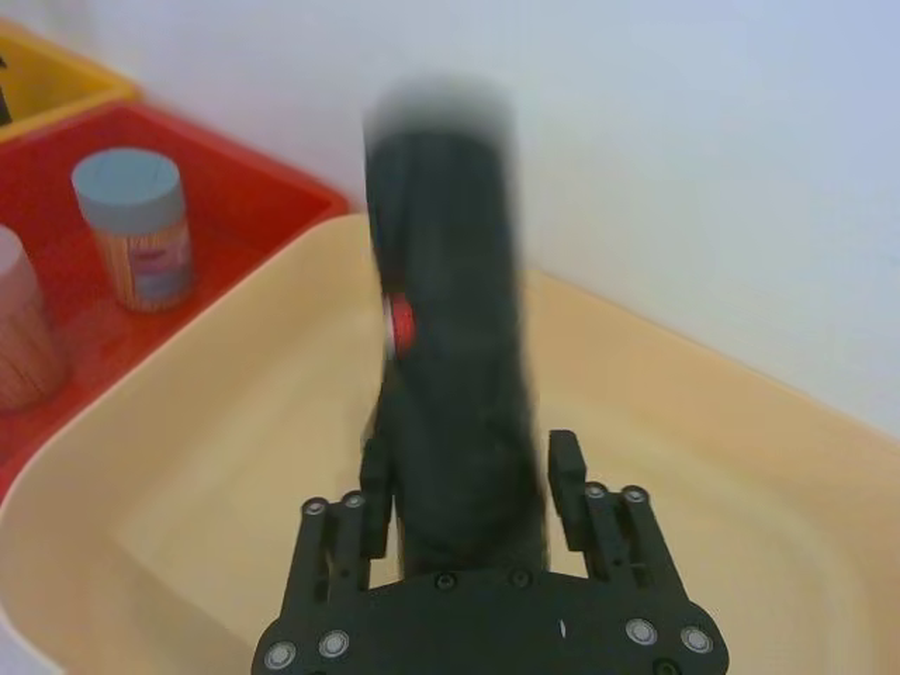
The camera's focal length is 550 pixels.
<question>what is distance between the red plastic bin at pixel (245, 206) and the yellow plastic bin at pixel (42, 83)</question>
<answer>Approximately 181mm.</answer>
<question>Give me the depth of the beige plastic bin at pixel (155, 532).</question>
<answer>Approximately 241mm.</answer>
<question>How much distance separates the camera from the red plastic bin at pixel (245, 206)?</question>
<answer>Approximately 353mm.</answer>
